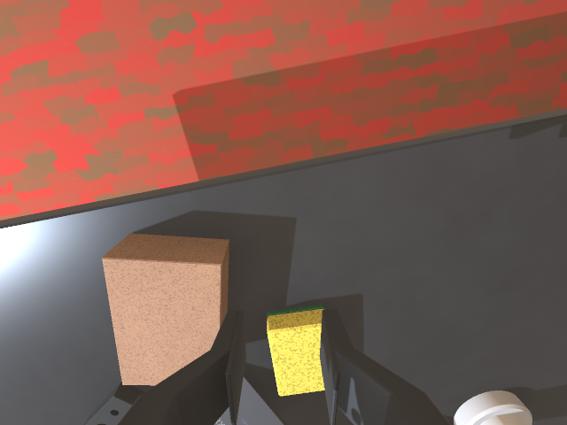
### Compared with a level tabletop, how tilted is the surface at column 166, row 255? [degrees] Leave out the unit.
90

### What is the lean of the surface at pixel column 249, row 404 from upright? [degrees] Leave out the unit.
67

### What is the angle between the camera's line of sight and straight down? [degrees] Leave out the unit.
21

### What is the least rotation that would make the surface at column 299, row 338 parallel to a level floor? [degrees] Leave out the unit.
0

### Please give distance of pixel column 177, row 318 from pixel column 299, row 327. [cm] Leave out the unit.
10.9

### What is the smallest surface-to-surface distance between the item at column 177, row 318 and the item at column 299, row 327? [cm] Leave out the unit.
4.1

